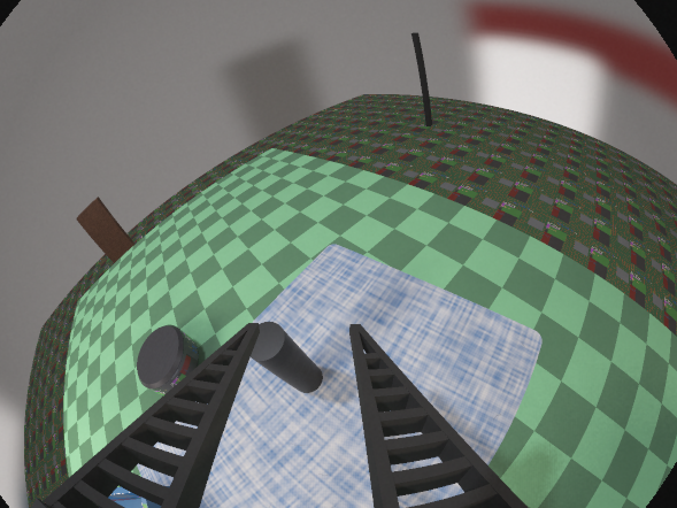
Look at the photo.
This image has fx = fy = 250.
Depth estimate for the cylinder located at (285, 359), please. Tell me briefly.
Answer: Roughly 147 millimeters.
What distance is the can located at (166, 359) from the camera at? Tell me briefly.
Answer: Around 209 millimeters.
Find out if the spot at (301, 315) is farther than 500 millimeters from the camera
Reply YES or NO.
Answer: NO
Looking at this photo, is the spot at (462, 195) farther from the camera than the spot at (475, 323)? Reply YES or NO.
Answer: YES
how far the cylinder located at (285, 359) from the can located at (166, 359)
Answer in a sentence.
Answer: It comes to 171 millimeters.
